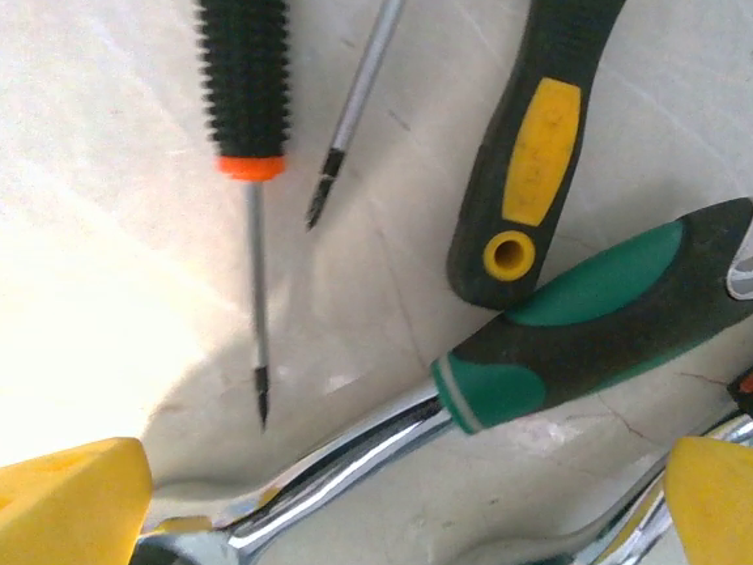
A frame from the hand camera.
The overall length of the green handle near (x=638, y=304) works out to 0.054 m.
Side to side, the width of the green handle near (x=638, y=304) is about 0.021 m.
The distance from the camera to the green handle near (x=638, y=304) is 0.084 m.
